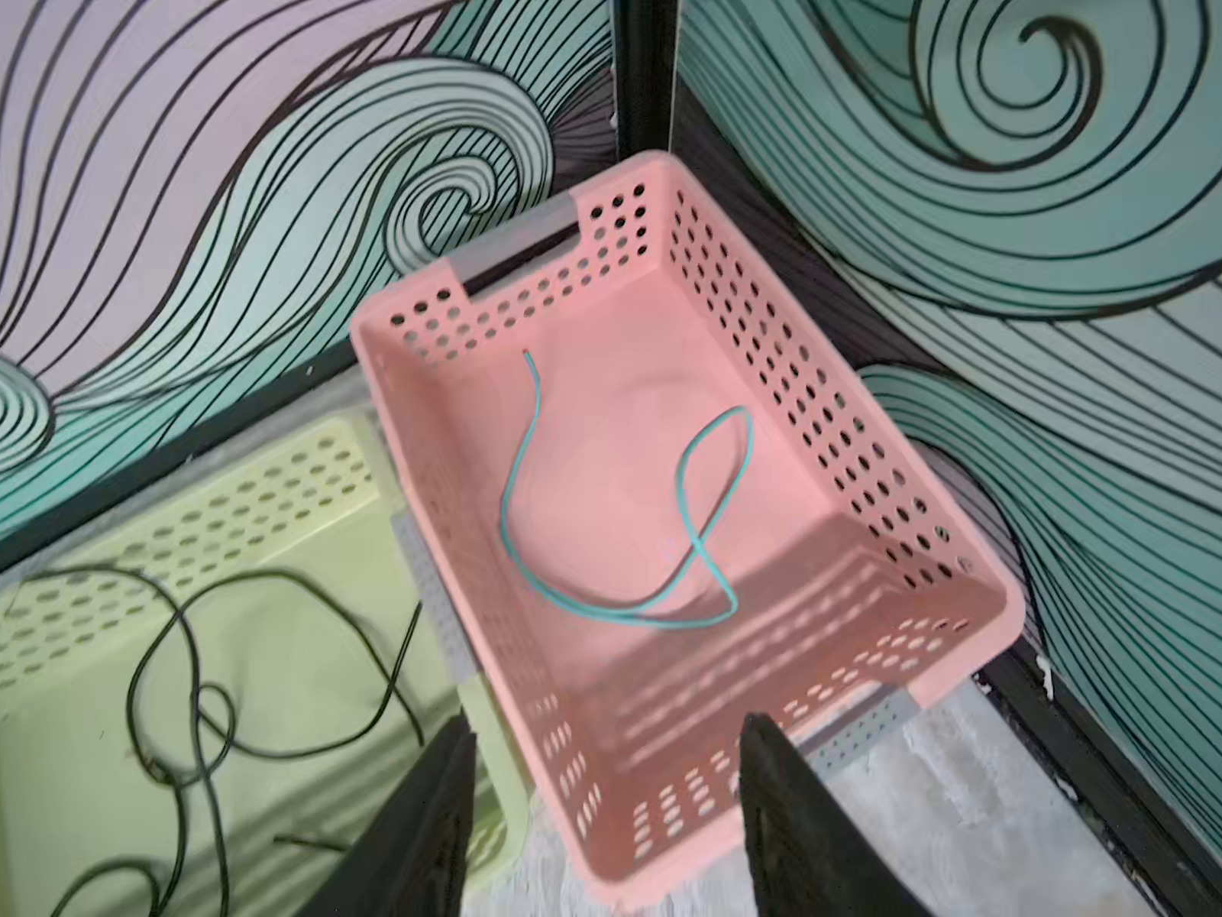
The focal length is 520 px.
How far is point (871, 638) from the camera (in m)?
0.274
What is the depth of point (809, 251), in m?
0.320
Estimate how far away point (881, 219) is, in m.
0.264
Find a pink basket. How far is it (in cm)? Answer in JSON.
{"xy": [663, 329], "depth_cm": 35.8}
